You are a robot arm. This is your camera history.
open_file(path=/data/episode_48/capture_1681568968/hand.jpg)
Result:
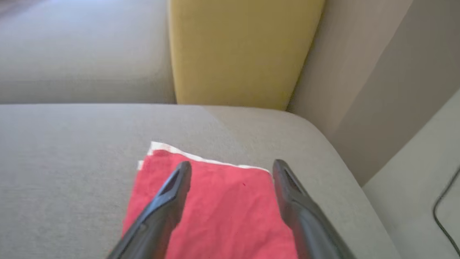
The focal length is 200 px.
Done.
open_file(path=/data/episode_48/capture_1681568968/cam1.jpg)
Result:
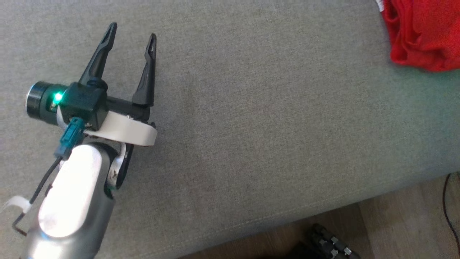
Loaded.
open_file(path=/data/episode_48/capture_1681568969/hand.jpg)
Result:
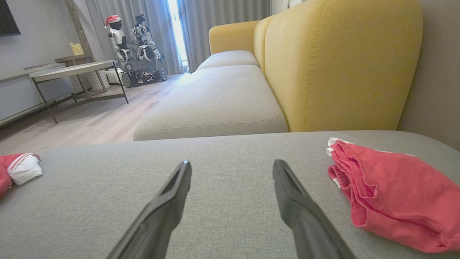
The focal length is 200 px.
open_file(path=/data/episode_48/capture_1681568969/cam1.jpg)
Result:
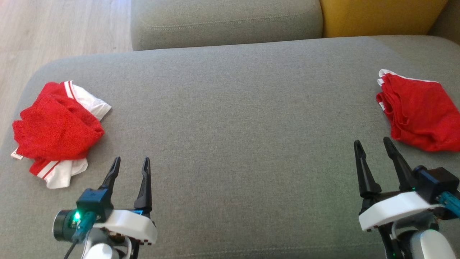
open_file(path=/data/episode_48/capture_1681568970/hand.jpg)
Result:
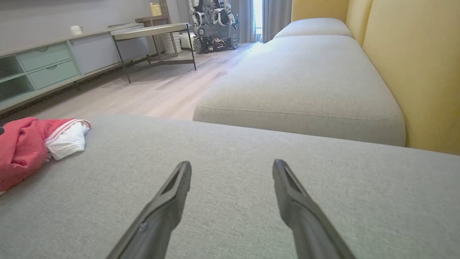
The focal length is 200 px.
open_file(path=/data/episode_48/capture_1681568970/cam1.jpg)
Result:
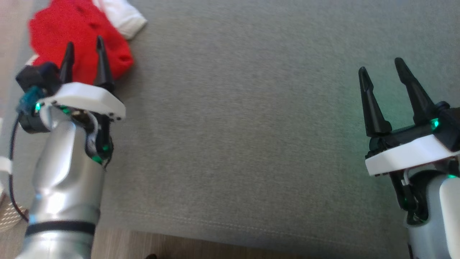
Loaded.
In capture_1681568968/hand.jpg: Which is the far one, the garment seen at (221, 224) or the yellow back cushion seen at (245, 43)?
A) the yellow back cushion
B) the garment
A
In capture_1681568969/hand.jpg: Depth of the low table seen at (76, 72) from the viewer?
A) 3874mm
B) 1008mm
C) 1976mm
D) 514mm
C
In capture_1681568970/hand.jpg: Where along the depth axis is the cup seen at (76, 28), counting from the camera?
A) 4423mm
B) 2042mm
B
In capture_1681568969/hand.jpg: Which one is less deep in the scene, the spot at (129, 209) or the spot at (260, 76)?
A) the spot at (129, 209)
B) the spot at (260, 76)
A
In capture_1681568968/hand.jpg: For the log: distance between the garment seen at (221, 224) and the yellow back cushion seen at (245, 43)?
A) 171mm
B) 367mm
B
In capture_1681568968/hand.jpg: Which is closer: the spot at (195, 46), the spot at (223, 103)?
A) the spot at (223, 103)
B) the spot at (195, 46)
B
